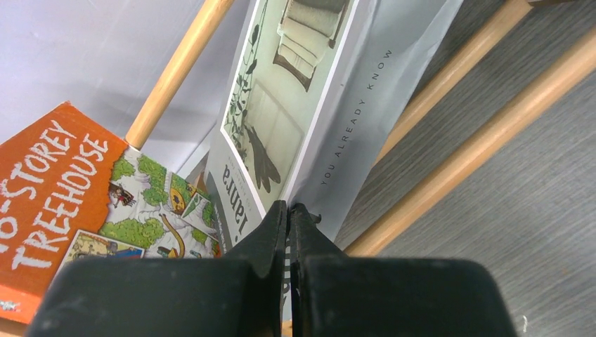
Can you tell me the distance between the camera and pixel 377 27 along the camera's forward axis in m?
0.110

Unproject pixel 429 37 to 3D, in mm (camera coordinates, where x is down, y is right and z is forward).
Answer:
(-50, 50, 111)

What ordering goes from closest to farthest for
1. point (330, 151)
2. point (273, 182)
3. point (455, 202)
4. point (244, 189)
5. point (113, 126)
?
1. point (330, 151)
2. point (273, 182)
3. point (244, 189)
4. point (455, 202)
5. point (113, 126)

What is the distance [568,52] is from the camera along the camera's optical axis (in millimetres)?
141

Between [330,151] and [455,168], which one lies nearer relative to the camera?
[330,151]

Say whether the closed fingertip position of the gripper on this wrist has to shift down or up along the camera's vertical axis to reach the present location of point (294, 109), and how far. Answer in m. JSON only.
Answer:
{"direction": "up", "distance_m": 0.047}

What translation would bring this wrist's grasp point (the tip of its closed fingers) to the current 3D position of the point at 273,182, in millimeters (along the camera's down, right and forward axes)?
(-13, -8, 1)

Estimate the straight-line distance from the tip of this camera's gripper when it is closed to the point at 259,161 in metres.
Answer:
0.032

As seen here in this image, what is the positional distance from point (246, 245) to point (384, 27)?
0.296 ft

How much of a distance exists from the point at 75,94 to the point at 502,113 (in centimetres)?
29.9

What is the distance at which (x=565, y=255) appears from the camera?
8.28 inches

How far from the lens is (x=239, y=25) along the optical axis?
0.935ft

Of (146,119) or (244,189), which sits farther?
(146,119)

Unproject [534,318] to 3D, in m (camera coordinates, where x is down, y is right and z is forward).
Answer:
(0.106, 0.175, 0.219)

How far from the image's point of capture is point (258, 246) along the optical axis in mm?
89

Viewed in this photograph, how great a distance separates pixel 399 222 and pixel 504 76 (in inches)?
5.85

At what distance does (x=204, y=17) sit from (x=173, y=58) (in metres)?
0.036

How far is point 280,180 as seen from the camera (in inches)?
5.76

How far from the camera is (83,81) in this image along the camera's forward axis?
0.238m

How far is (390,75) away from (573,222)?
194 mm

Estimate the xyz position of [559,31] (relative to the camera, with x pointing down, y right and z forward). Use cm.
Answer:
(-9.9, 18.6, 21.1)

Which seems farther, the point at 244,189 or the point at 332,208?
the point at 244,189

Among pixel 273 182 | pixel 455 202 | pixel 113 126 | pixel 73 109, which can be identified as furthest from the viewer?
pixel 113 126

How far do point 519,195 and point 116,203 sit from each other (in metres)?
0.284

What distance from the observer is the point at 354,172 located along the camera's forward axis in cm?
13.7

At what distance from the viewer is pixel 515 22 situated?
193mm

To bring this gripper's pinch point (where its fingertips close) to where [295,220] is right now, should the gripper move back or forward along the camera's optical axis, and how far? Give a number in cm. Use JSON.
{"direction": "back", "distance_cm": 3.4}
